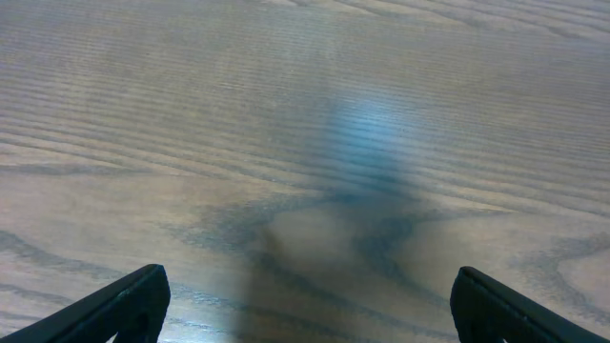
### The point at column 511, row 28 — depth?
Roughly 285 mm.

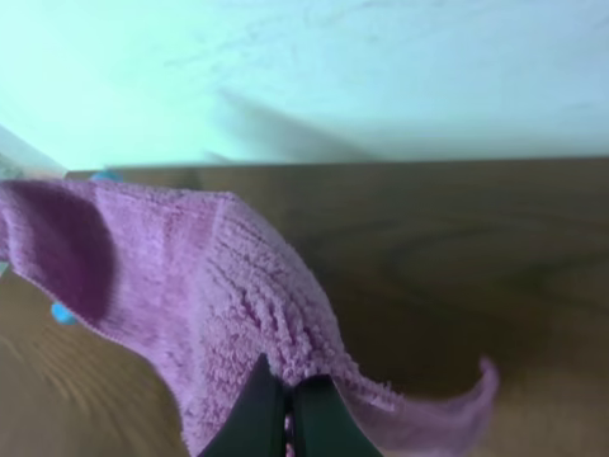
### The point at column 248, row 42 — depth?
Roughly 393 mm.

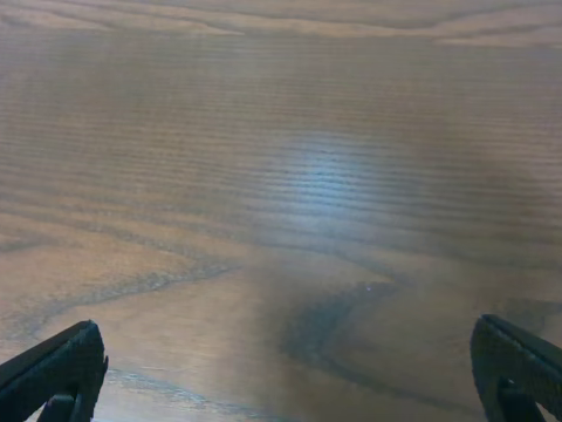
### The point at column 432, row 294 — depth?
Roughly 183 mm.

